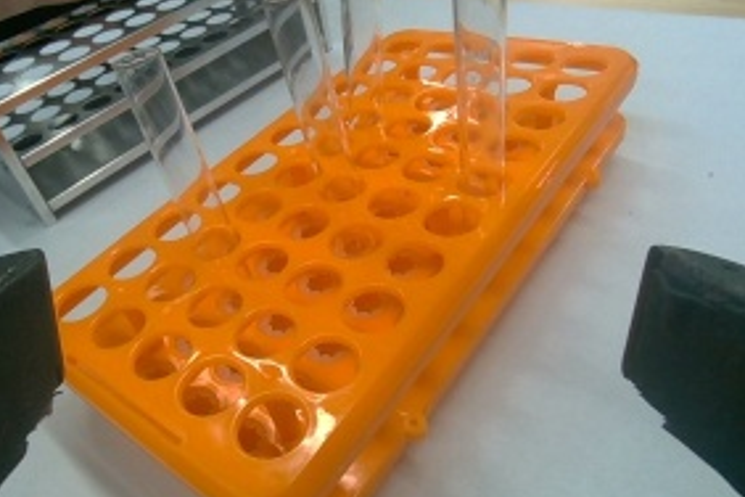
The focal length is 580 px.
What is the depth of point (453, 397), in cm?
19.5
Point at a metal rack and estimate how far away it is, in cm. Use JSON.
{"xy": [51, 77], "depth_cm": 29.9}
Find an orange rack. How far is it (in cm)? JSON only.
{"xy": [268, 358], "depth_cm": 16.3}
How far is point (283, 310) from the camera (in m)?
0.174
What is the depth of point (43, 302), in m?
0.084
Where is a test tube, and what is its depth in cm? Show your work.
Position in the image: (471, 38)
Endpoints: (458, 76), (503, 76)
Size in the image = 503 − 458 = 45 px
True size ≈ 1.3 cm
Distance from the camera = focal length × true size / size in the image = 580 × 1.3 / 45 = 16.8 cm
